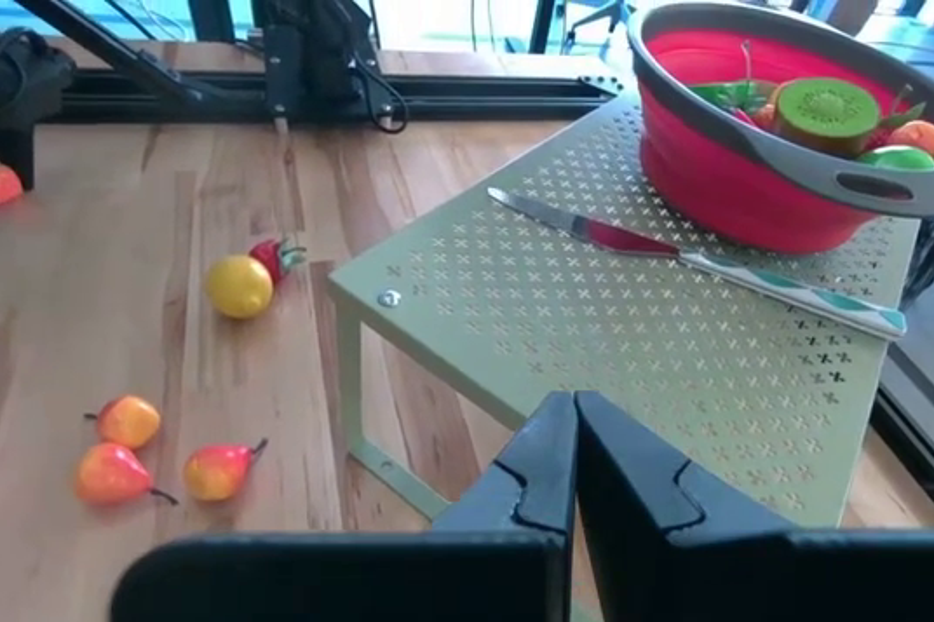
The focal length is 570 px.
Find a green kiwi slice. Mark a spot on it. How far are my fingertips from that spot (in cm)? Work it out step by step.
Where the fingertips would meet: at (581, 409), depth: about 10.9 cm
Green kiwi slice: at (826, 112), depth: about 28.1 cm
Ahead = object depth - fingertip depth = 28.1 - 10.9 = 17.2 cm
Right of the fingertips: about 14.0 cm
Down from the fingertips: about -11.9 cm
Total distance = sqrt(ahead^2 + right^2 + down^2) = sqrt(17.2^2 + 14.0^2 + (-11.9)^2) = 25.2 cm
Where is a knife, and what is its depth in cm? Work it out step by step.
Position in the image: (882, 321)
Opposite edges: (510, 208), (905, 328)
Apparent size = sqrt((905 - 510)^2 + (328 - 208)^2) = 413 px
Actual size: about 21.3 cm
Depth = focal length * actual size / apparent size = 570 * 21.3 / 413 = 29.4 cm
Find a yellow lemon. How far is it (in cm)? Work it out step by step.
Position in the image: (239, 279)
Opposite edges: (239, 255), (239, 317)
Apparent size = 317 - 255 = 62 px
Actual size: about 4.5 cm
Depth = focal length * actual size / apparent size = 570 * 4.5 / 62 = 41.4 cm
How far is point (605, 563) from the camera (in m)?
0.080
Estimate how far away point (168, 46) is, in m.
0.651
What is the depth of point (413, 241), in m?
0.276
